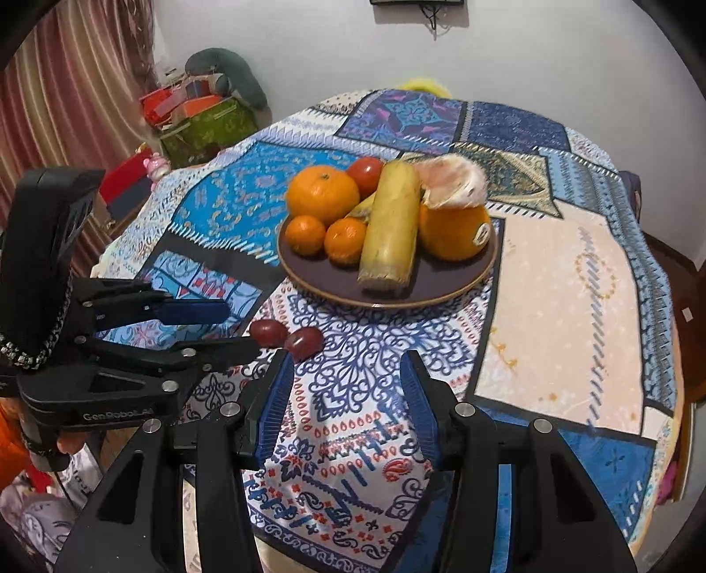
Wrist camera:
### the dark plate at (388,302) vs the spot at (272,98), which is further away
The spot at (272,98), it's more distant.

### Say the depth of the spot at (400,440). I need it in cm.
It's 14.1 centimeters away.

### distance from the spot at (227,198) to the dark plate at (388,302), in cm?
It comes to 27.2 centimeters.

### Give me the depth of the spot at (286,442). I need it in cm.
Roughly 14.5 centimeters from the viewpoint.

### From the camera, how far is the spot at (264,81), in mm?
The depth is 1164 millimeters.

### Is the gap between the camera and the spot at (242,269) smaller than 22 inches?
yes

